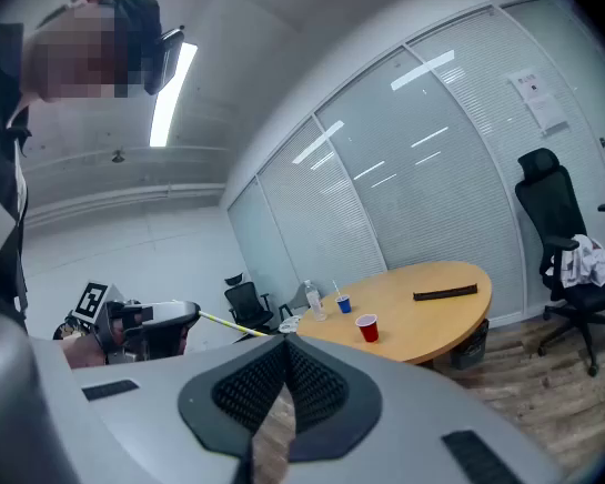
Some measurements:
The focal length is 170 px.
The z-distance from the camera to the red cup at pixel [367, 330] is 49.7 centimeters.
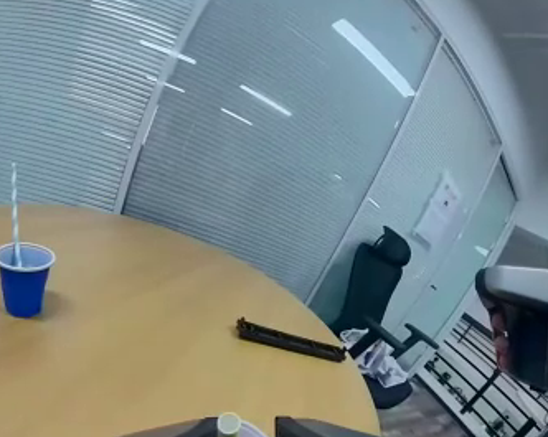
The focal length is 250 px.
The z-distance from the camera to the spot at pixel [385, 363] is 102.4 centimeters.
